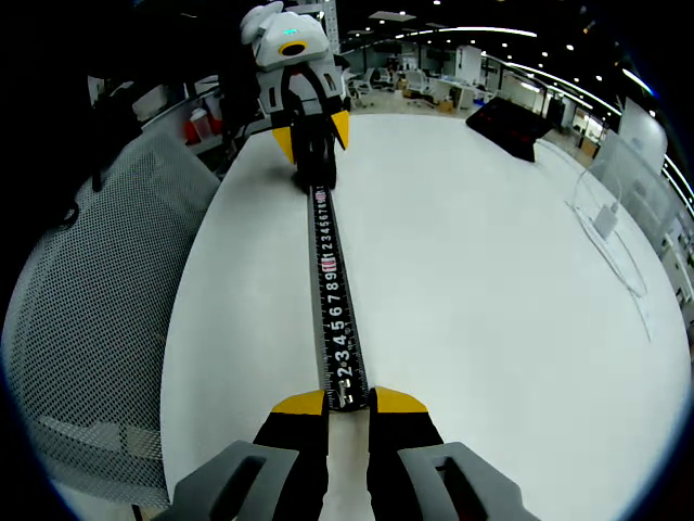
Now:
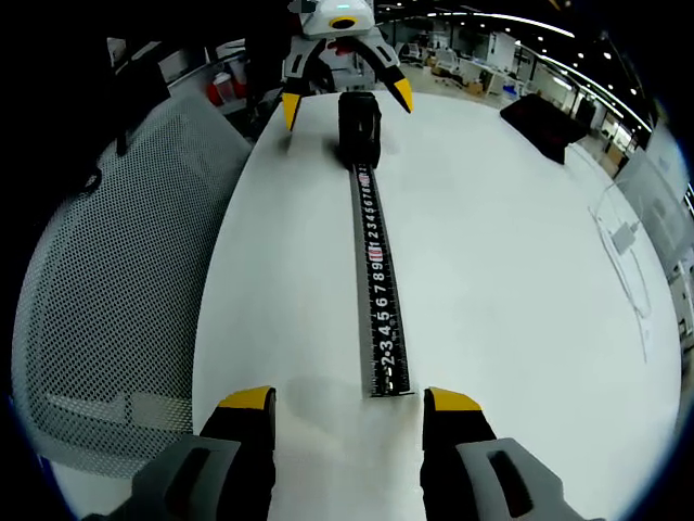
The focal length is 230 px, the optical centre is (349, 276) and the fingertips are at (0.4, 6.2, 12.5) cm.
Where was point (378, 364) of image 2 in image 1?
[334, 375]
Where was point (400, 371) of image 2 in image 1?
[359, 382]
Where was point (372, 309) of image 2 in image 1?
[325, 319]
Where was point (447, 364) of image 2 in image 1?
[416, 371]
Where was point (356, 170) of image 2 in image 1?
[312, 190]
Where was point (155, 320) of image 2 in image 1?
[126, 350]
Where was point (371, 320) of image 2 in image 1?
[324, 330]
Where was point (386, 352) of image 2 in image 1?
[342, 362]
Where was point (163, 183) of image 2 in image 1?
[136, 218]
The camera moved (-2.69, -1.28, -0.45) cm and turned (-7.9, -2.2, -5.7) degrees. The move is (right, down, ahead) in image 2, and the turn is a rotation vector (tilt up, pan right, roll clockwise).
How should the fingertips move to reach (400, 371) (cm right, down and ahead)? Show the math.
In image 1: (359, 382)
Lens distortion: too large to triangulate
Depth: about 13.1 cm
Right of the camera: about 3.2 cm
Down from the camera: about 5.9 cm
Offset = (right, down, depth) - fingertips = (3.2, 5.9, 13.1) - (0.4, 6.2, 12.5) = (2.8, -0.3, 0.6) cm
Is that point where the fingertips would close? maybe
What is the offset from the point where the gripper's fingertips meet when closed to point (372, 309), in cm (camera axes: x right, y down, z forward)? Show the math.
In image 1: (325, 319)
Lens distortion: small
Without the rotation = (325, 319) rotated by (7.9, 2.2, 5.7) degrees = (332, 285)
Shift in x = 332 - 372 = -40 px
Pixels from centre = 332 - 349 = -17 px
Depth = (focal length * move right - pixels from centre * move ahead) / shift = (230 * (-2.69) - (-17) * (-0.45)) / (-40) = (-618.7 - 7.65) / (-40) = -626.35 / (-40) = 15.7 cm
Right of the camera = (x - centre x) * depth / focal length = (372 - 349) * 15.7 / 230 = 1.6 cm
Down from the camera = (y - centre y) * depth / focal length = (309 - 276) * 15.7 / 230 = 2.3 cm
Offset = (right, down, depth) - fingertips = (1.6, 2.3, 15.7) - (0.4, 6.2, 12.5) = (1.2, -3.9, 3.2) cm
Is that point where the fingertips would close? no
